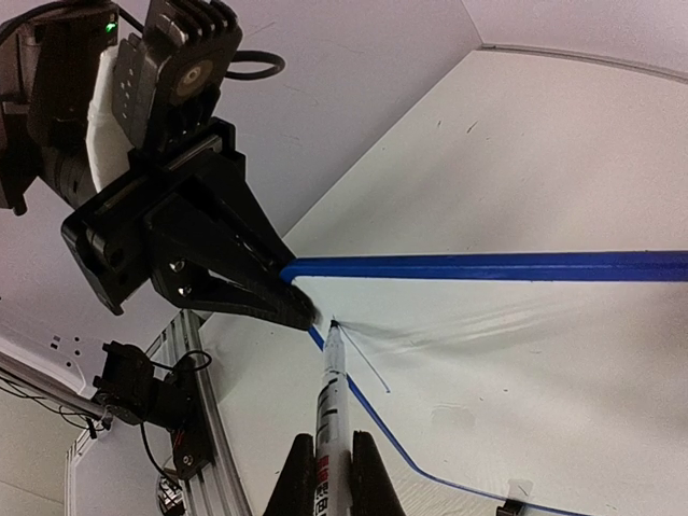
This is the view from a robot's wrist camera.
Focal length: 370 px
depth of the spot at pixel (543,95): 420 mm
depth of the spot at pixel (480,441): 159 mm
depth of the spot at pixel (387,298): 120 mm
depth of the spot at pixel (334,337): 139 mm
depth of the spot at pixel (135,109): 98 mm
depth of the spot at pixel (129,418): 383 mm
